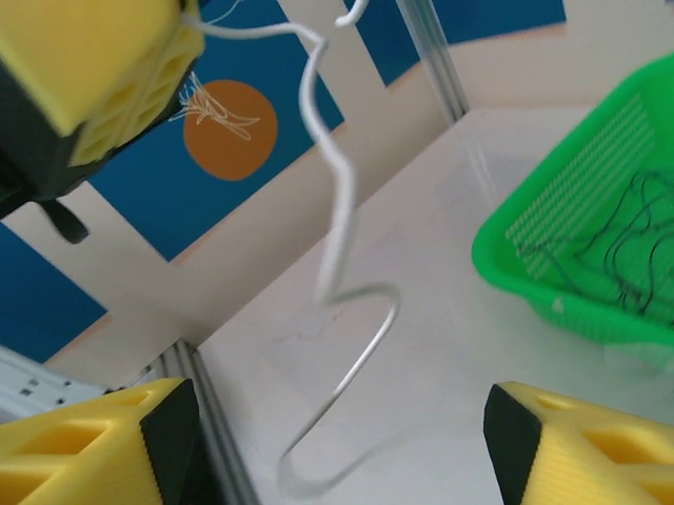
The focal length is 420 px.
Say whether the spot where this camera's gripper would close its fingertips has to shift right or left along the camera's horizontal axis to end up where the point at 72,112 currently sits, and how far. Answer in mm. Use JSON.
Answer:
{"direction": "left", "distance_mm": 59}

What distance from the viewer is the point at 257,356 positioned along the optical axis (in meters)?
0.604

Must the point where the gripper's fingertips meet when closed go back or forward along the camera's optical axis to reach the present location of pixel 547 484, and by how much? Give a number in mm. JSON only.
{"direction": "back", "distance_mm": 26}

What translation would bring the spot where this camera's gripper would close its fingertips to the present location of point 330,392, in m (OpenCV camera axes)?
(-0.007, 0.129, 0.384)

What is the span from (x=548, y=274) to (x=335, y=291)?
28.8 centimetres

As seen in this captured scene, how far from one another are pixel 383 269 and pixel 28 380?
0.427 m

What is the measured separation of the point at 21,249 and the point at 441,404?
61.1 centimetres

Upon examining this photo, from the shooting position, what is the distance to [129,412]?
0.242ft

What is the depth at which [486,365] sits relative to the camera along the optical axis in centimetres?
40.0

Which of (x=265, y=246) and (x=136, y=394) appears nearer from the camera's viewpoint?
(x=136, y=394)

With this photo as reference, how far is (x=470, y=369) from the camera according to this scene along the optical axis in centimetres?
40.6

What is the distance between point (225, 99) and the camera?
0.669 metres

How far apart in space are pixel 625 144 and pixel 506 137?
0.825ft

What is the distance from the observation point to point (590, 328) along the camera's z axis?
1.083ft

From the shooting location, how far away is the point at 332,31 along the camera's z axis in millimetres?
719

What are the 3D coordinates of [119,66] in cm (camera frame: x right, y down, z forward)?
(-4.6, -4.0, 8.7)

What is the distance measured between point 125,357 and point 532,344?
0.640 m

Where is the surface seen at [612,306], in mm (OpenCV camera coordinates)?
(251, 49, 371)

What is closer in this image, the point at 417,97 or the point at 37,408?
the point at 37,408

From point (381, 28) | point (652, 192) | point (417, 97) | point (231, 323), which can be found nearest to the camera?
point (652, 192)

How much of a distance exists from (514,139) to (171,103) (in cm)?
65.8

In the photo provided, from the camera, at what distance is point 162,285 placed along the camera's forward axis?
2.307 feet

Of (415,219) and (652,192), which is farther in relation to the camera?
(415,219)

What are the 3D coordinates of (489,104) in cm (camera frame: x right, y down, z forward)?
(30.5, -29.3, 81.4)

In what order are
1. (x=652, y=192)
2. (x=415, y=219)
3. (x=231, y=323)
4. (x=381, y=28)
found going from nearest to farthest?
(x=652, y=192), (x=415, y=219), (x=231, y=323), (x=381, y=28)

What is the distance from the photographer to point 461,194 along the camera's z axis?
636 millimetres

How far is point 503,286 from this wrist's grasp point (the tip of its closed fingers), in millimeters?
282
